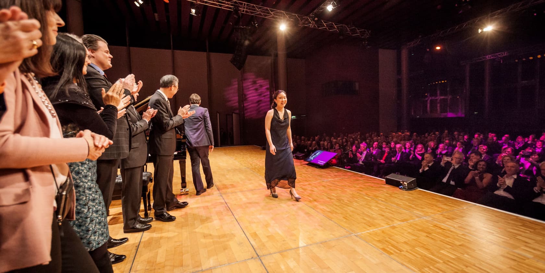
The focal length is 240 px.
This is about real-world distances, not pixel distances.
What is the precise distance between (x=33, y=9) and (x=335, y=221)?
270 cm

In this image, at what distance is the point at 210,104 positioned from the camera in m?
10.6

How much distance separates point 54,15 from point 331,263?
210 cm

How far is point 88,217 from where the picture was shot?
3.58ft

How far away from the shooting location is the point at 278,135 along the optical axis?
3328mm

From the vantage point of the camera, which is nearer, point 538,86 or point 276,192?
point 276,192

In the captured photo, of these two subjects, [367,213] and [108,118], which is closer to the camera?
[108,118]

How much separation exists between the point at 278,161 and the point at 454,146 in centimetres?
491

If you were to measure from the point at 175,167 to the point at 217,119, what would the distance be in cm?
483

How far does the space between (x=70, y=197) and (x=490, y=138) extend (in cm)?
776

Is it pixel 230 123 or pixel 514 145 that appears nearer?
pixel 514 145

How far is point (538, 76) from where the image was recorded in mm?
7160

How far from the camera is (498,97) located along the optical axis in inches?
316

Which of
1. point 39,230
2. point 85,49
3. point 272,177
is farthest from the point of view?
point 272,177

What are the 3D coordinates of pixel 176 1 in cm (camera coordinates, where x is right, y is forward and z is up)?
(-295, 730, 417)

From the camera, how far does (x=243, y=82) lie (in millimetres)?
11094

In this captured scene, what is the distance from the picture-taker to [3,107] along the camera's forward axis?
571 mm

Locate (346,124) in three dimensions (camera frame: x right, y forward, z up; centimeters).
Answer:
(313, 1004, 52)

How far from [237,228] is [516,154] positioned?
661 centimetres

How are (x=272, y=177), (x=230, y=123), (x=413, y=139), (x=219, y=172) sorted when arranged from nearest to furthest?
(x=272, y=177) < (x=219, y=172) < (x=413, y=139) < (x=230, y=123)

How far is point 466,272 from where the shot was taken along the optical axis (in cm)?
172

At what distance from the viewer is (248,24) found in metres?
7.90

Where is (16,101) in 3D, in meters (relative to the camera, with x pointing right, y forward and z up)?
(-0.67, 0.62, 0.09)
